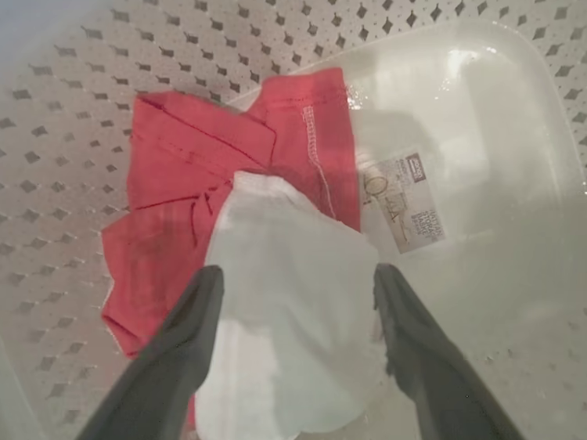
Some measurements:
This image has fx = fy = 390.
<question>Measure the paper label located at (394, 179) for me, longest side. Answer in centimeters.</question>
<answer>It's about 5.8cm long.</answer>
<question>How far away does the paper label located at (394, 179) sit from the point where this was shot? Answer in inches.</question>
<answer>Its depth is about 9.4in.</answer>
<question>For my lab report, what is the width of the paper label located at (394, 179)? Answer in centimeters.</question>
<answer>I'd estimate 3.4cm.</answer>
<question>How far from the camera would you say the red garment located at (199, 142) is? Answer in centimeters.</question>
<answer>Somewhere near 20.3cm.</answer>
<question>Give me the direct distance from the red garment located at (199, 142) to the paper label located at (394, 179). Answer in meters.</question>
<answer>roughly 0.117m</answer>
